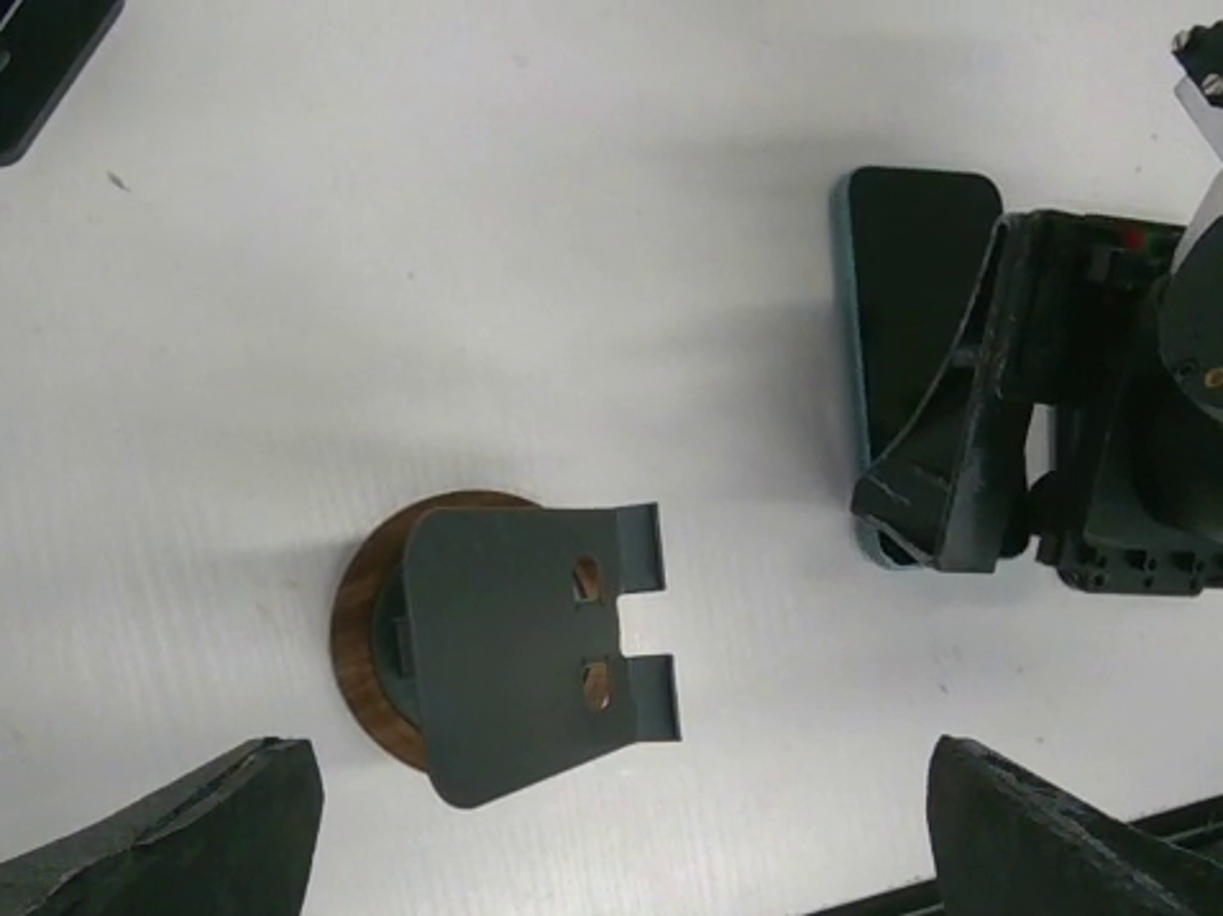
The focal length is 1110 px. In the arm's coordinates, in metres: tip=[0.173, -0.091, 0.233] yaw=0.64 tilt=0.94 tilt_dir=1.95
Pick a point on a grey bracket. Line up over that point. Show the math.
Grey bracket: pixel (520, 689)
Where the gripper would land: (469, 716)
Offset right in the picture ≈ 0.016 m
Offset up in the picture ≈ 0.006 m
Picture right, in the arm's axes = (cos(yaw), sin(yaw)) = (cos(0.64), sin(0.64)) = (0.802, 0.597)
Picture up, in the arm's axes = (-sin(yaw), cos(yaw)) = (-0.597, 0.802)
Move = offset right * picture right + offset up * picture up = 0.016 * (0.802, 0.597) + 0.006 * (-0.597, 0.802) = (0.009, 0.014) m
Target = tip + move = (0.173, -0.091) + (0.009, 0.014) = (0.182, -0.077) m
Length of the move = sqrt(0.009^2 + 0.014^2) = 0.017 m
Already lined up (within 0.02 m)? 0.017 < 0.02, so yes
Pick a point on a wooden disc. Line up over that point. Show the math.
Wooden disc: pixel (377, 710)
Where the gripper would land: (469, 716)
Offset right in the picture ≈ -0.008 m
Offset up in the picture ≈ -0.004 m
Picture right, in the arm's axes = (cos(yaw), sin(yaw)) = (cos(0.64), sin(0.64)) = (0.802, 0.597)
Picture up, in the arm's axes = (-sin(yaw), cos(yaw)) = (-0.597, 0.802)
Move = offset right * picture right + offset up * picture up = -0.008 * (0.802, 0.597) + (-0.004) * (-0.597, 0.802) = (-0.004, -0.008) m
Target = tip + move = (0.173, -0.091) + (-0.004, -0.008) = (0.169, -0.099) m
Length of the move = sqrt((-0.004)^2 + (-0.008)^2) = 0.009 m
Already lined up (within 0.02 m)? 0.009 < 0.02, so yes
